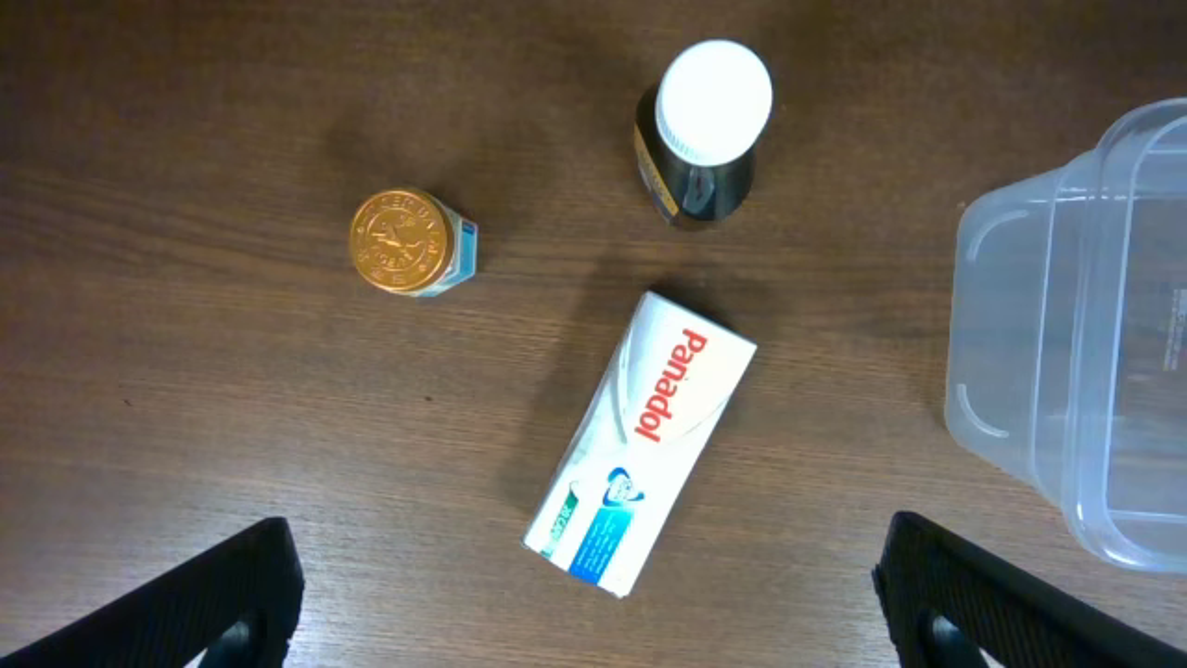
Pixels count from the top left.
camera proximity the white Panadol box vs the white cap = white cap
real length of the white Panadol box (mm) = 120
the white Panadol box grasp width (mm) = 49
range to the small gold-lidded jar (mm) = 227
